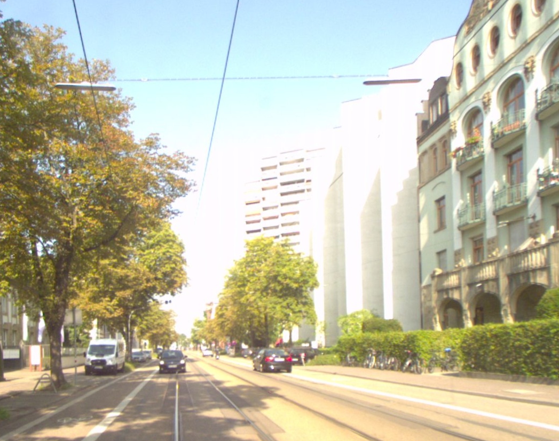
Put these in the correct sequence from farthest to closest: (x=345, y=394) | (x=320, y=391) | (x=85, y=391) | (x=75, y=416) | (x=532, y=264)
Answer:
(x=532, y=264) → (x=85, y=391) → (x=320, y=391) → (x=345, y=394) → (x=75, y=416)

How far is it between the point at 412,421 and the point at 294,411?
277 cm

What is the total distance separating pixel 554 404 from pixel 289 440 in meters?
7.76

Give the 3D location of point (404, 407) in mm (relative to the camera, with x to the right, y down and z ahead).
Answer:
(3111, 4654, 12157)

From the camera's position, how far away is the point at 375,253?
166 feet

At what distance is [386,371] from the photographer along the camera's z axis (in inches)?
976

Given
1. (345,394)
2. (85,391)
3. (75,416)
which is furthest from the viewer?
(85,391)

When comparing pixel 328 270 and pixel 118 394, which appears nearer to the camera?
pixel 118 394

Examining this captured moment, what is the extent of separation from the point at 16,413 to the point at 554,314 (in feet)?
55.8

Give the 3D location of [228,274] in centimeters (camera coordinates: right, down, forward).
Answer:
(-683, 700, 6405)

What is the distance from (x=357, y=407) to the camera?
11909mm

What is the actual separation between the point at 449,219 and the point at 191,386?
2148cm

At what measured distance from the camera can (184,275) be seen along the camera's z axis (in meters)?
43.9

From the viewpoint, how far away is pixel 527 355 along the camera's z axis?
54.0 ft

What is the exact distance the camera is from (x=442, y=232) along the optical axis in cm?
3439

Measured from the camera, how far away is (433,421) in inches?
399

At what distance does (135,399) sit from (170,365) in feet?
43.2

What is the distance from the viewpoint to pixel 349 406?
12.5 metres

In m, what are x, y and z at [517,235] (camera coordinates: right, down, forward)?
(11.45, 1.13, 27.23)

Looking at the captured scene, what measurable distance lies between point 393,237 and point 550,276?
21.5 metres

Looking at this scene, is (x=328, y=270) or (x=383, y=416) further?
(x=328, y=270)

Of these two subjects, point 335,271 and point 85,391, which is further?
point 335,271

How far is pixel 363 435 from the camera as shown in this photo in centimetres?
840
